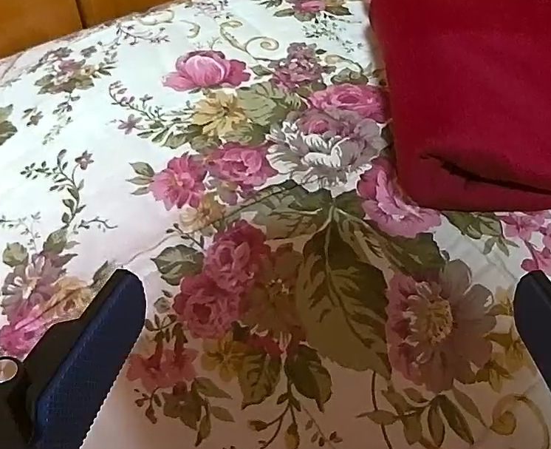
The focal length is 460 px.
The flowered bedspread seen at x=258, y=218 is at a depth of 23 cm.
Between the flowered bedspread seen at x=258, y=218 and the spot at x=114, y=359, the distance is 14 cm.
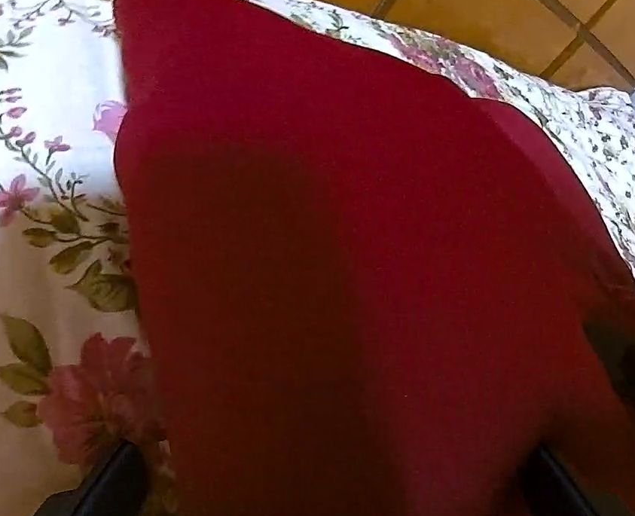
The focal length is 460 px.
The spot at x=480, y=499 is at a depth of 10 cm.
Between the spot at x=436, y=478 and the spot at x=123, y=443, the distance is 7 cm.
